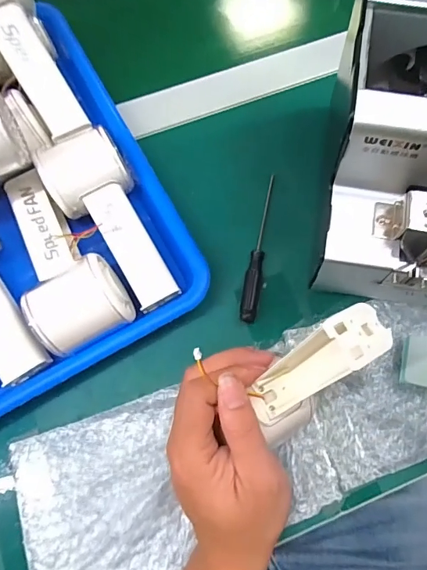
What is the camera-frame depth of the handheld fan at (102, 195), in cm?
33.4
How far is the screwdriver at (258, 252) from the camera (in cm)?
37.0
